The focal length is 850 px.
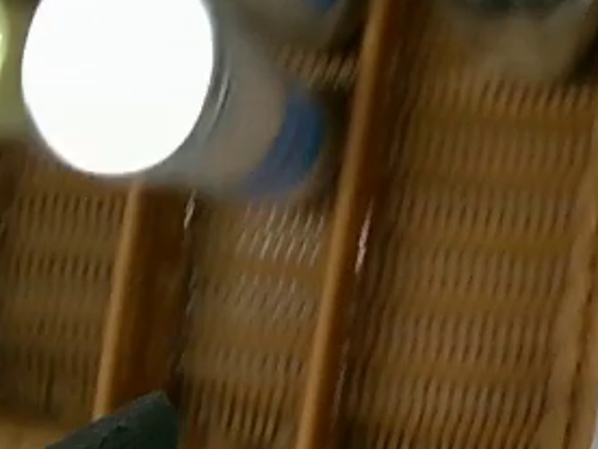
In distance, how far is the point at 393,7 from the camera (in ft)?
1.12

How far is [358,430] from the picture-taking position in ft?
1.21

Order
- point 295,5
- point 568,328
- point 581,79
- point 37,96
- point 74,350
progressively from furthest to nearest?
point 74,350
point 581,79
point 295,5
point 568,328
point 37,96

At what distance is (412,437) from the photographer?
0.36 m

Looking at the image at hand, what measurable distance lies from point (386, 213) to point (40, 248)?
6.55 inches

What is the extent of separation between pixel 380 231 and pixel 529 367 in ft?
0.29

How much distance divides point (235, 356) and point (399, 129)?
12.6cm

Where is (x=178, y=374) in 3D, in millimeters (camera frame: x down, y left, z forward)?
(69, 54, 396)

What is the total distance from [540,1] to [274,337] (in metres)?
0.19

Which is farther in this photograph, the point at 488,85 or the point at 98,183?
the point at 98,183

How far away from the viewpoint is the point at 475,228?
363mm

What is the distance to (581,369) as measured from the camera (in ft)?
0.97

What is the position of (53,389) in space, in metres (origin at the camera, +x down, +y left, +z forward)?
(0.078, 0.115, 0.416)

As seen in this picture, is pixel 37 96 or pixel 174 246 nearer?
pixel 37 96

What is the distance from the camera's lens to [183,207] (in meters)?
0.39

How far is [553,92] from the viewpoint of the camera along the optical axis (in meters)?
0.36

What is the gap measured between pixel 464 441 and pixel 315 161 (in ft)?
0.44

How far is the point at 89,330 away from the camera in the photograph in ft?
1.36

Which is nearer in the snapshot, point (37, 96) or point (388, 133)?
point (37, 96)

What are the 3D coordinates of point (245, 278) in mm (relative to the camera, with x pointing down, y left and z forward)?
(25, 23, 391)

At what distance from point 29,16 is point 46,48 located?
0.08m

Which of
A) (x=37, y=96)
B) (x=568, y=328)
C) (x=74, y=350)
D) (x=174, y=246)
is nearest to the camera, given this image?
(x=37, y=96)

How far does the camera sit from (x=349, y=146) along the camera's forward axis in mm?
326
